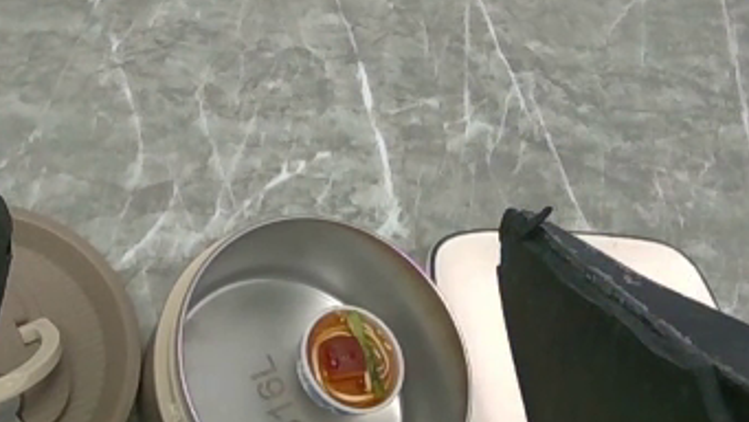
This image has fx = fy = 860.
Prompt: In three-dimensional space, how far apart are the white tray near x=466, y=258 and the lid near x=56, y=392?
Response: ~178 mm

Prompt: Planning a pinch grasp: is the food near x=354, y=357 narrower than the 75 mm finger gap? True or false?
Response: true

Prompt: between the lid near x=56, y=392 and the white tray which is further from camera
Response: the white tray

